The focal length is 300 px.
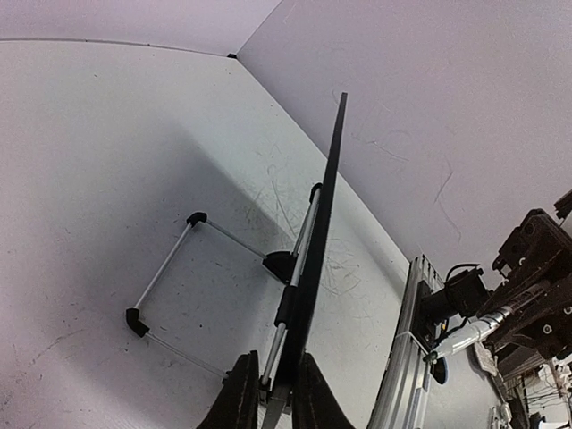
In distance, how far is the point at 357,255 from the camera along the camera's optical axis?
549 millimetres

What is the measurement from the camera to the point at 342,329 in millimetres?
395

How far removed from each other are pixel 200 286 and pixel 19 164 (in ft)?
0.73

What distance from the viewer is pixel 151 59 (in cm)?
47.9

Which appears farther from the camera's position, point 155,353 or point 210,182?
point 210,182

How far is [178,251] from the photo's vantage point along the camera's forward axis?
299 millimetres

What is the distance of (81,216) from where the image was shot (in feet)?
0.80

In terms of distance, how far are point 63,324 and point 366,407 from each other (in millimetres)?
360

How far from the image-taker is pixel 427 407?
39.4 centimetres

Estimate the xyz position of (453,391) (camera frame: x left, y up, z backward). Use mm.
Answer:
(-358, -373, -473)

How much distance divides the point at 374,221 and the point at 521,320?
1.950 feet

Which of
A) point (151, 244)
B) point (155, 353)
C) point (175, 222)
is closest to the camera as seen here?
point (155, 353)

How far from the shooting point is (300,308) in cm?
7.9

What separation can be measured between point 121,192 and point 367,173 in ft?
1.91

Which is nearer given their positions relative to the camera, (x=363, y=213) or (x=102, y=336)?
(x=102, y=336)

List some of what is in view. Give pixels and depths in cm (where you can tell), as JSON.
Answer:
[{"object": "wire stand", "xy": [192, 219]}, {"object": "board", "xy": [326, 197], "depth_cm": 12.3}]

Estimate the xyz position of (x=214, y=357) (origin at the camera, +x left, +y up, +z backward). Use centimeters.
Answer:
(5.9, -13.6, -25.3)

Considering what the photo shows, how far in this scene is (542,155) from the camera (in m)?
0.51
